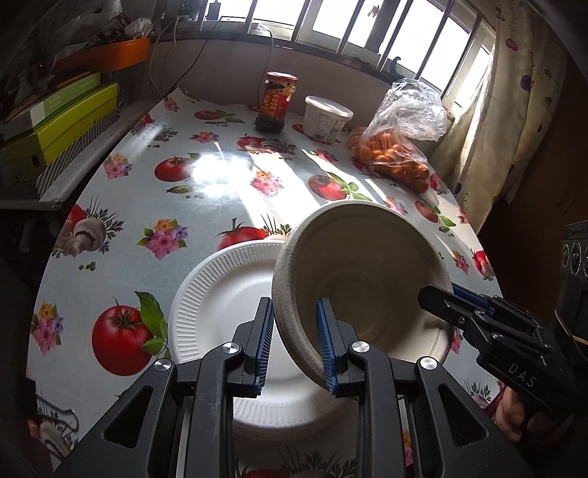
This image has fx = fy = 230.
In this picture, how far from the camera is the white ribbed foam plate at <221, 305>? Answer in centimeters. Roughly is fine. Reply in plain English. -> The camera is separated from the white ribbed foam plate at <221, 305> by 19 cm.
In this picture, how far from the camera is the white lidded tub at <327, 118>? Answer in centimeters. Roughly is fine. Reply in plain English. -> The camera is separated from the white lidded tub at <327, 118> by 44 cm.
In this picture, how far from the camera is the beige paper bowl at <368, 272>? Answer in centimeters. Roughly is fine. Reply in plain English. -> The camera is separated from the beige paper bowl at <368, 272> by 18 cm.
